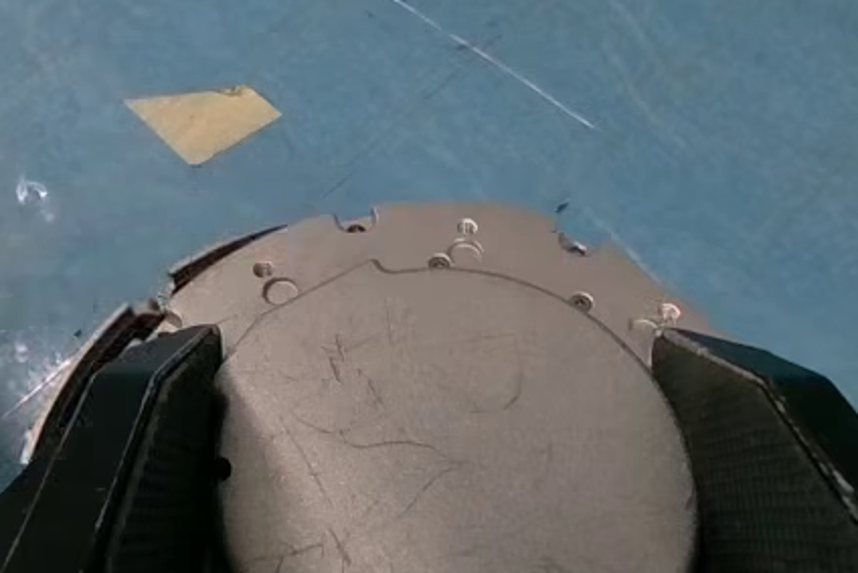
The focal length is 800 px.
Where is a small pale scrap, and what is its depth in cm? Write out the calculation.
Location: (201, 124)
Edge pixels: (156, 133), (278, 117)
Apparent size = sqrt((278 - 156)**2 + (133 - 117)**2) = 123 px
Real size ~ 2.8 cm
Distance = focal length * real size / apparent size = 800 * 2.8 / 123 = 18.2 cm
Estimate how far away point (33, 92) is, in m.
0.192
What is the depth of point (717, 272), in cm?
15.4
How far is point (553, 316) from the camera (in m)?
0.100
